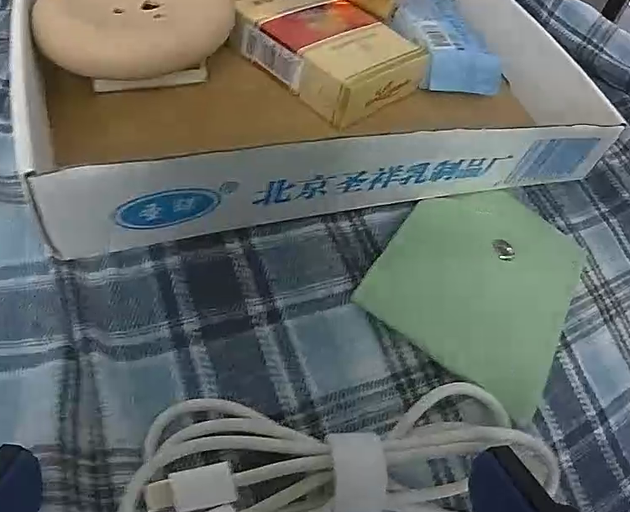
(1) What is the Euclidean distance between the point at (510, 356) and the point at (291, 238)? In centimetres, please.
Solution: Around 8.4 cm, point to point.
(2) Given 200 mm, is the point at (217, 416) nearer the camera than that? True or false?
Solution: True.
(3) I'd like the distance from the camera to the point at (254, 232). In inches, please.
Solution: 6.8 in from the camera.
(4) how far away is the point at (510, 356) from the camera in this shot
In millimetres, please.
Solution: 162 mm or so.
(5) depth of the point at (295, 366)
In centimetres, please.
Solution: The depth is 14.8 cm.
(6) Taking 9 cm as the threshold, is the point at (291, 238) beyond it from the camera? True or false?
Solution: True.
